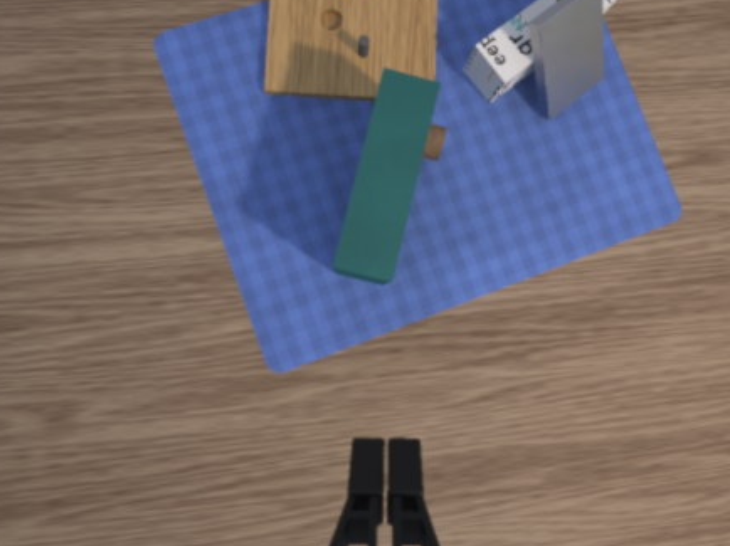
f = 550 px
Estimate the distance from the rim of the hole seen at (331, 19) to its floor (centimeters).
0.8
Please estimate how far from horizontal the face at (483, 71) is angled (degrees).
89
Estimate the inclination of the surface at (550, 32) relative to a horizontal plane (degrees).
52
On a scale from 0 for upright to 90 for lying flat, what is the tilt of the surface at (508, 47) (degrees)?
90
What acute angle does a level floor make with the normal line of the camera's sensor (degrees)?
87
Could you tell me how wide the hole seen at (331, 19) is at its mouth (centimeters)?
2.0
